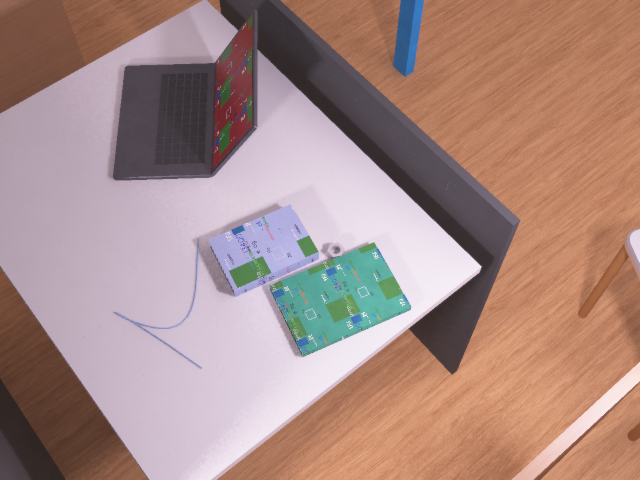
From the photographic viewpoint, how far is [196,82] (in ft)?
6.284

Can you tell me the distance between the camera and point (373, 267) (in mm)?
1665

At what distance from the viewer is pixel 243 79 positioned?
175.3 centimetres

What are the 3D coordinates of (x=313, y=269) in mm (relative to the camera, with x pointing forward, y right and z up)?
(1663, -13, -61)

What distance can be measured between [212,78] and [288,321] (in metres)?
0.665

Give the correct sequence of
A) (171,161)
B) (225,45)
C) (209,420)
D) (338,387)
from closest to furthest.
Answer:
1. (209,420)
2. (171,161)
3. (225,45)
4. (338,387)

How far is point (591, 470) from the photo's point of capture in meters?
2.189

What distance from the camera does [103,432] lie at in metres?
2.243

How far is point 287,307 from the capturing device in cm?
162.0

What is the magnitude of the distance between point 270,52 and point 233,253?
639 millimetres

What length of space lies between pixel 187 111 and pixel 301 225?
419 mm

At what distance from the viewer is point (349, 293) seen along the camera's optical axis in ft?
5.366

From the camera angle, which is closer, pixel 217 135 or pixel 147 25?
pixel 217 135

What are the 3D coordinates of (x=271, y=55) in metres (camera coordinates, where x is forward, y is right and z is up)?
(2.055, -0.124, 0.473)

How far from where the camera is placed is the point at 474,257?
179.1 centimetres

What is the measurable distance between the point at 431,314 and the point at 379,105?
2.257 feet

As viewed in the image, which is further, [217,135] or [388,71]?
[388,71]

